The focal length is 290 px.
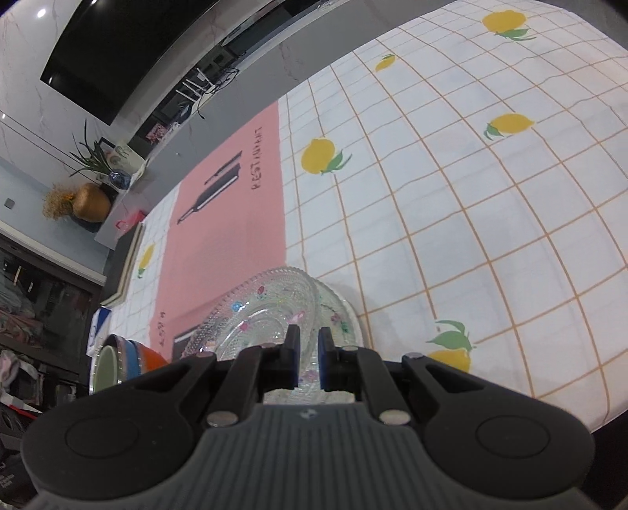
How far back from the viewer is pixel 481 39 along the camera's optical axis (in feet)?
0.822

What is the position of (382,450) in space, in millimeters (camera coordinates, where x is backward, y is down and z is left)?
(-46, 35, -13)

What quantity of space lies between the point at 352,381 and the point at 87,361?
8.930 feet

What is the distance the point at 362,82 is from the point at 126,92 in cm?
167.8

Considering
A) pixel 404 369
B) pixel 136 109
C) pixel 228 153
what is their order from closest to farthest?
pixel 404 369 → pixel 228 153 → pixel 136 109

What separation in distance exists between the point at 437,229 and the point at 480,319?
7.7cm

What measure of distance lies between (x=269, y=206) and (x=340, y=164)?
102 mm

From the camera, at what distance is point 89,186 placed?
1805 mm

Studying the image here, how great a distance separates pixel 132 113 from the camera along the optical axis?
1488 millimetres

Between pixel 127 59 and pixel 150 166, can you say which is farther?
pixel 150 166

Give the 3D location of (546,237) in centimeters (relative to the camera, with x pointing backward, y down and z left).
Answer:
(-15.2, -1.8, -16.0)

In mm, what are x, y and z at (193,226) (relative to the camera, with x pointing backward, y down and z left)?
(-468, -65, 197)

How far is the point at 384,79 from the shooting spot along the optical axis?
324 millimetres

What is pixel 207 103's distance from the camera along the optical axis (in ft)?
4.373

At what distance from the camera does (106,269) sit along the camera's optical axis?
225.3 centimetres

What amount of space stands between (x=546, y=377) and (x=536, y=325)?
3.4cm

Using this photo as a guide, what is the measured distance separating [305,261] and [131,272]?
1.714 ft

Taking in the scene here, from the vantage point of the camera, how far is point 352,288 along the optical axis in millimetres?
235

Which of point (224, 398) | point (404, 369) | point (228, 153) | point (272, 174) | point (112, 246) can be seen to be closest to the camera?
point (224, 398)

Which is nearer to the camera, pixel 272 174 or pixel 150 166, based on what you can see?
pixel 272 174

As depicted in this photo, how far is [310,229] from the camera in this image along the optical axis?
0.292 m

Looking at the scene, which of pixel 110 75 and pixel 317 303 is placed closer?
pixel 317 303

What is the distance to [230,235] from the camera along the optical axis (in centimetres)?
37.9
